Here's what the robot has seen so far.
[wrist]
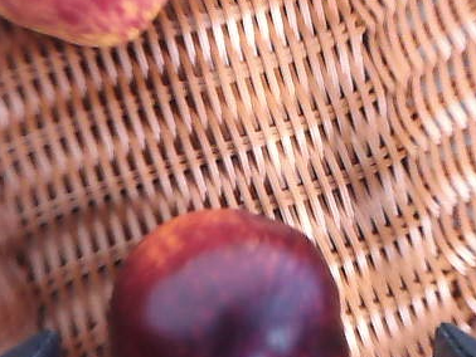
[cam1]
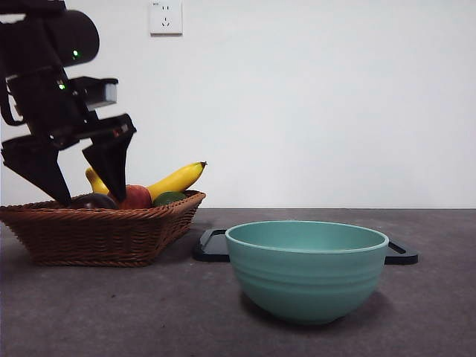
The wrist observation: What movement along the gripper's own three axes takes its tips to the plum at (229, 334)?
0.005 m to the left, 0.001 m up and 0.002 m forward
